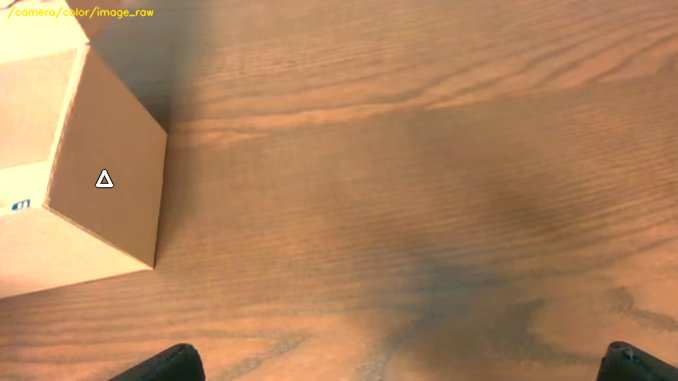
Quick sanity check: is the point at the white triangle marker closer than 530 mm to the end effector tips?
Yes.
